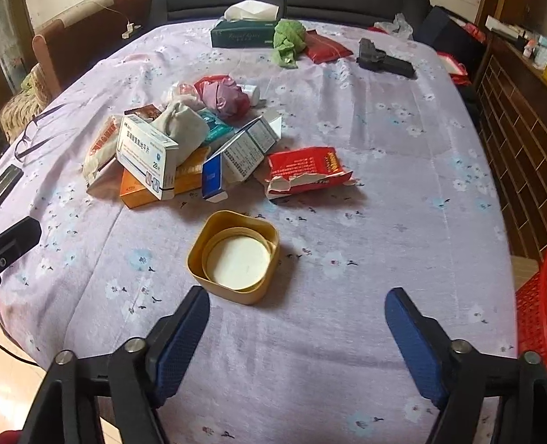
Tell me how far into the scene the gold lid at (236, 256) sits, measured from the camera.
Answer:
23.2 centimeters.
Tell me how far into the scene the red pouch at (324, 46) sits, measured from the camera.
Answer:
44.9 centimeters.
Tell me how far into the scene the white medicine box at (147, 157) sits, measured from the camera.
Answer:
22.7 centimeters.
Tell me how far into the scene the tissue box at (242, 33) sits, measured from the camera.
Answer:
46.6 centimeters.
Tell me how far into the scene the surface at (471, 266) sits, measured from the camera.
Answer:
20.9 centimeters.
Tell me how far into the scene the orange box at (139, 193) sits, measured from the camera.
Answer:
25.2 centimeters.
